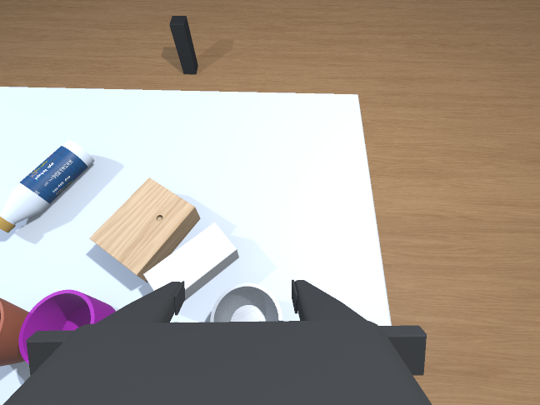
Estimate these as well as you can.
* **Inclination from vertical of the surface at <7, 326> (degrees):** 7
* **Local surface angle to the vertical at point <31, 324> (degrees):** 1
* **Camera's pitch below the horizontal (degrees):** 63
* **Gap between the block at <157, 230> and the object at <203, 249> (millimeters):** 5
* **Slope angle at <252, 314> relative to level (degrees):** 0
